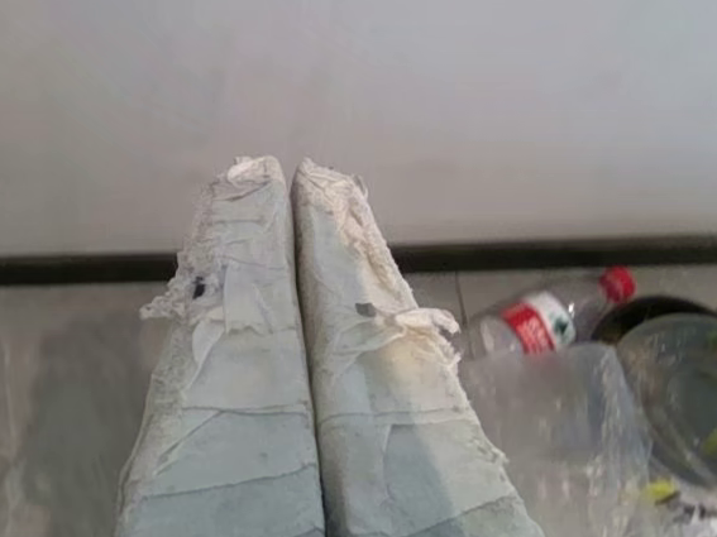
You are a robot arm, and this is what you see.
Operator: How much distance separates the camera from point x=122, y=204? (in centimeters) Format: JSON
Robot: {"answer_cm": 70.5}
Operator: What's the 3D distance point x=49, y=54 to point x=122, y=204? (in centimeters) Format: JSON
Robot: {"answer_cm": 19.2}
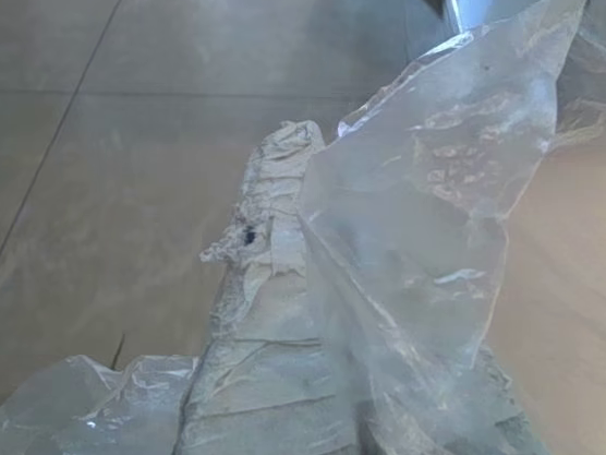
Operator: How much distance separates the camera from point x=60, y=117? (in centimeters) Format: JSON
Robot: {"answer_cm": 121.1}
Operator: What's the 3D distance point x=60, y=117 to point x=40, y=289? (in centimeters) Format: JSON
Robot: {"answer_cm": 38.3}
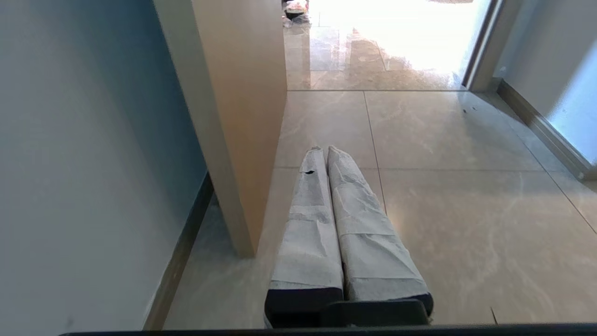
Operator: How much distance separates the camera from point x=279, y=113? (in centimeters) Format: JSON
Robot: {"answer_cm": 131.0}
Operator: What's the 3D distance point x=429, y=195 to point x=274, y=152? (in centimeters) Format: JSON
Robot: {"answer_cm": 57.6}
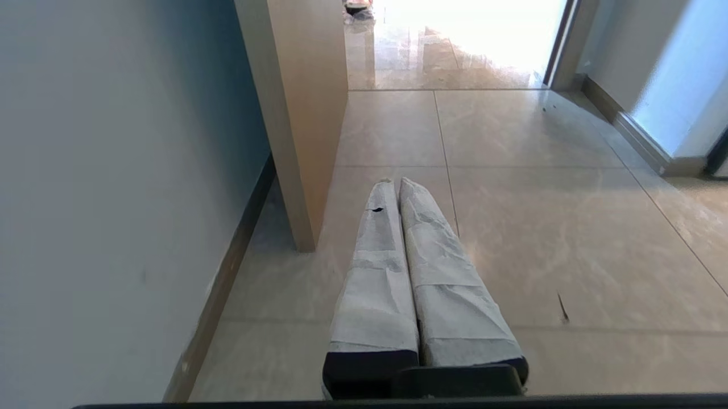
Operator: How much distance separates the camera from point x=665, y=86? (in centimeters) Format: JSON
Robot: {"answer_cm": 120.2}
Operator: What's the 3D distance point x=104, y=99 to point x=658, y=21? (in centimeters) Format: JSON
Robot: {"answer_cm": 160.2}
